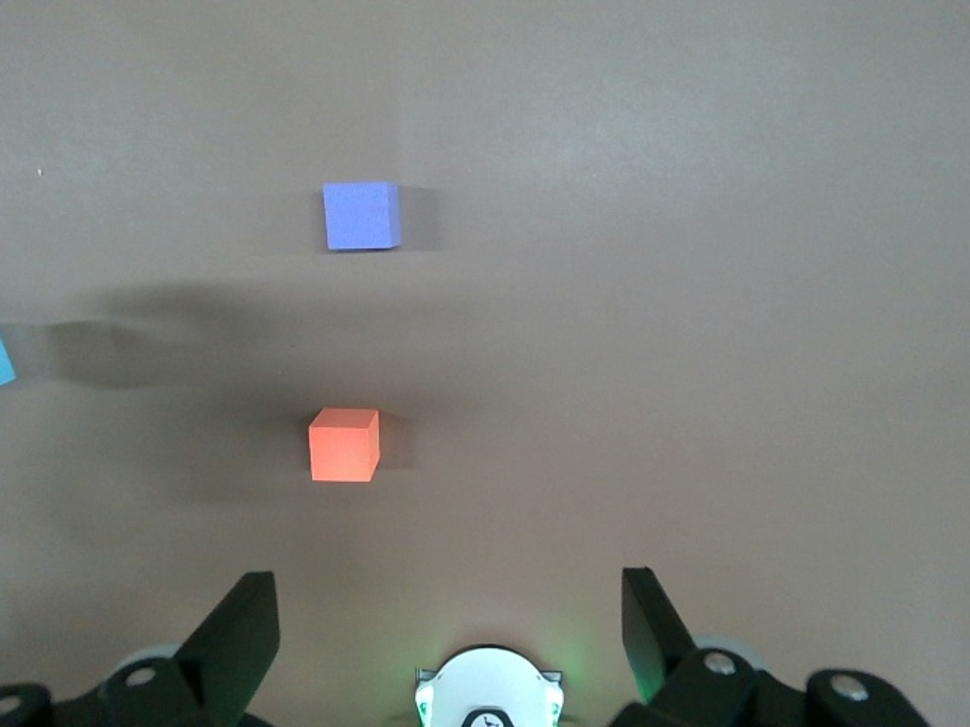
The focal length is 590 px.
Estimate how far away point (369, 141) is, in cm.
58.2
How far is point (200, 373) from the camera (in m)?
0.649
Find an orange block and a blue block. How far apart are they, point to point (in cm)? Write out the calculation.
Orange block: at (344, 435), depth ≈ 60.0 cm
Blue block: at (361, 211), depth ≈ 54.1 cm
Gap in the image plane ≈ 21.6 cm
Depth gap = 60.0 − 54.1 = 5.9 cm
Straight-line distance = √(gap in the image plane² + depth gap²) = √(21.6² + 5.9²) = 22.4 cm
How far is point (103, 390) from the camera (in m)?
0.657
